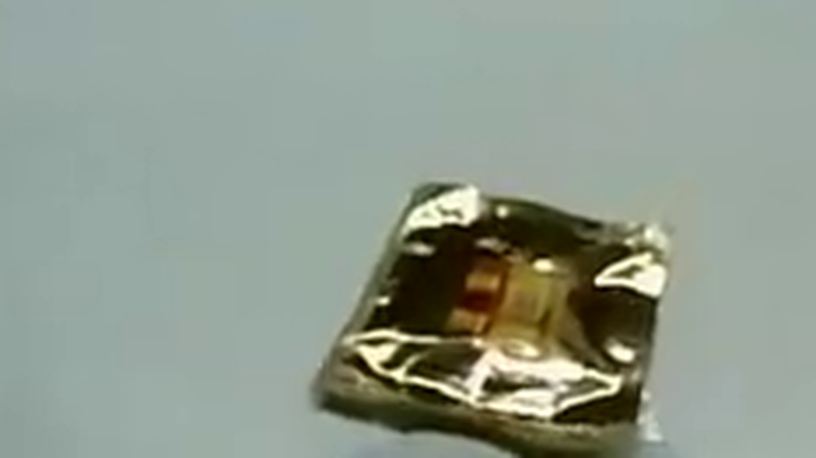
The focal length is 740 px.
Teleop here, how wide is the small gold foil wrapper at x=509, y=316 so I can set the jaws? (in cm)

approx. 6.2 centimetres

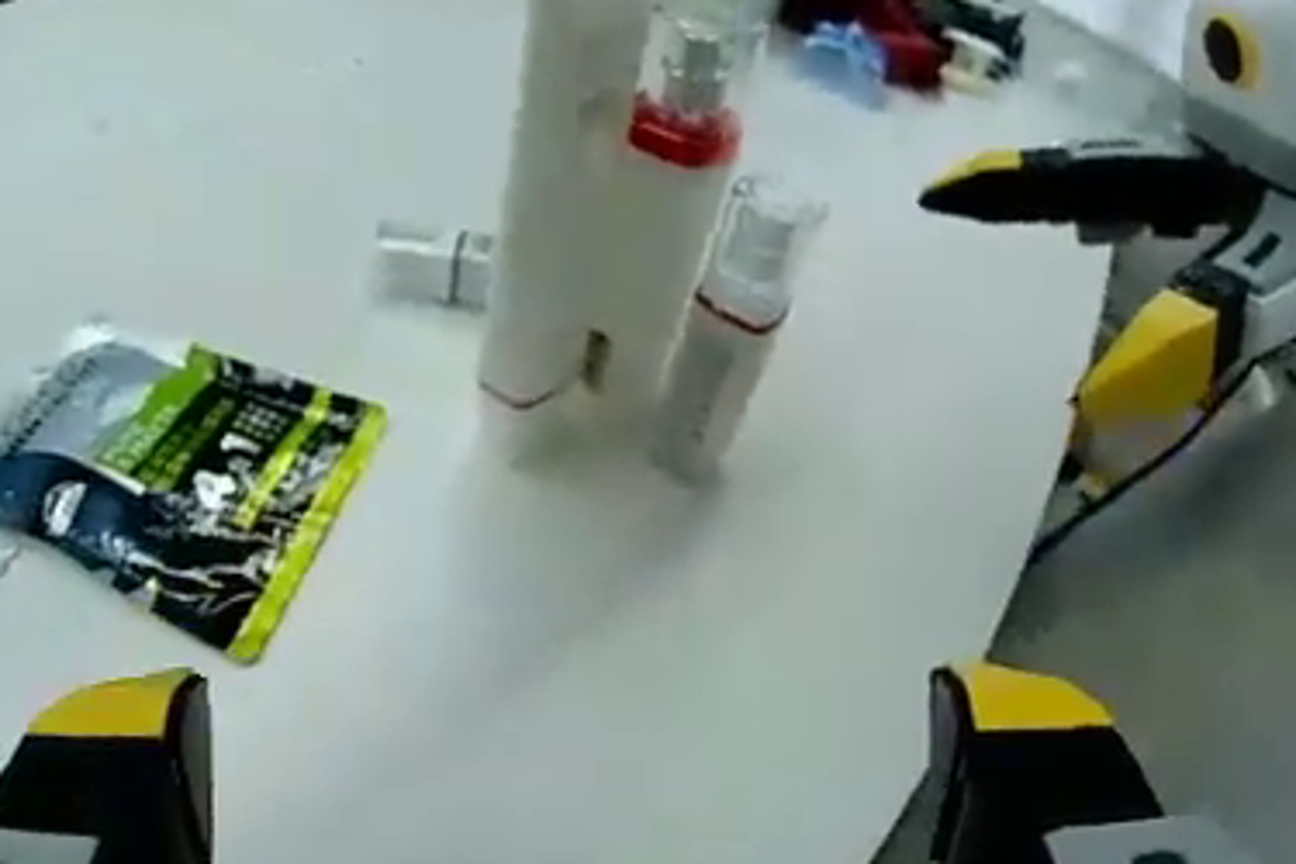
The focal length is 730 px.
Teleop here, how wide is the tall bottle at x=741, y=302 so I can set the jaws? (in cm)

approx. 3.1 centimetres

